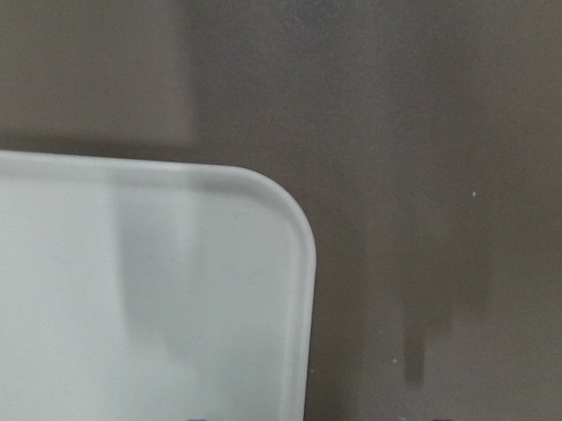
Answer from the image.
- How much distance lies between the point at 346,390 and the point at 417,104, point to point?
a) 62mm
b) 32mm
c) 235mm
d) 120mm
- d
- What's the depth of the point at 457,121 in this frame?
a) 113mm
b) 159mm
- b
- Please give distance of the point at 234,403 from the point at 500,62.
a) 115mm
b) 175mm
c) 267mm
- b
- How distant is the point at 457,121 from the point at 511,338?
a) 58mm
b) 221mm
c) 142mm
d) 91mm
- d
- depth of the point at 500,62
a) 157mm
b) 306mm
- a
